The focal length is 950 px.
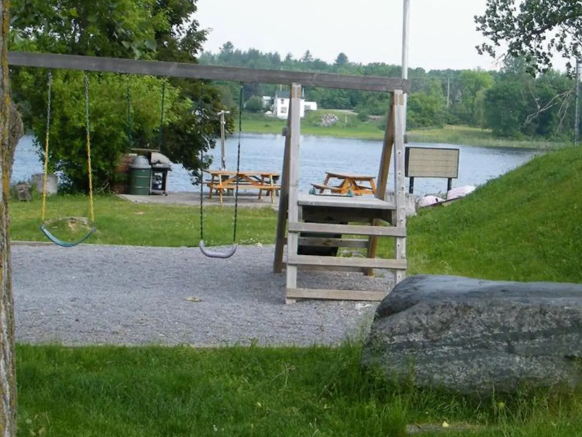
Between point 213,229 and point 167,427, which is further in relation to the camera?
point 213,229

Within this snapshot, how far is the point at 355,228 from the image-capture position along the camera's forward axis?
982 centimetres

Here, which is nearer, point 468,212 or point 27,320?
point 27,320

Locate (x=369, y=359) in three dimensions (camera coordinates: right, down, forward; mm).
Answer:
(445, 794, 5369)

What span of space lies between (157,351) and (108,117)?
672 inches

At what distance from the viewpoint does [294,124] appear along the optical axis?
1020cm

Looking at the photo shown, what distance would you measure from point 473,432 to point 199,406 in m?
1.47

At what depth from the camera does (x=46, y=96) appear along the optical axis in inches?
907

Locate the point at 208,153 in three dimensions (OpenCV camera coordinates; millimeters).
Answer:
(-2948, -2335, 34110)

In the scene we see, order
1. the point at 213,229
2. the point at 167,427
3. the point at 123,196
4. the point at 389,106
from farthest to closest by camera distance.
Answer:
the point at 123,196 > the point at 213,229 > the point at 389,106 > the point at 167,427

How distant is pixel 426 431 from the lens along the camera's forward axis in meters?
4.82

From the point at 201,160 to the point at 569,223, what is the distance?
2183cm

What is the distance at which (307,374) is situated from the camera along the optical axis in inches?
231

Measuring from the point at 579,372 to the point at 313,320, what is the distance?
3.55 meters

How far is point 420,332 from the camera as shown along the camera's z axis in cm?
530

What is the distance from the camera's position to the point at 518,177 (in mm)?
15361

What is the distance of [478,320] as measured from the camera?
5257mm

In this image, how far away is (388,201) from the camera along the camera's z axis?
10472 mm

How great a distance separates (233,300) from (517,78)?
72.3 ft

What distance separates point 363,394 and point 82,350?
2.25 m

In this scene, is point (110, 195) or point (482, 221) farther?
point (110, 195)

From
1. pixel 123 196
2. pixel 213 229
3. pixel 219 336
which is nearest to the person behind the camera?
pixel 219 336

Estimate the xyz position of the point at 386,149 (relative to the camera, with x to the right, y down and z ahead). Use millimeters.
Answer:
(1074, -774, 10582)
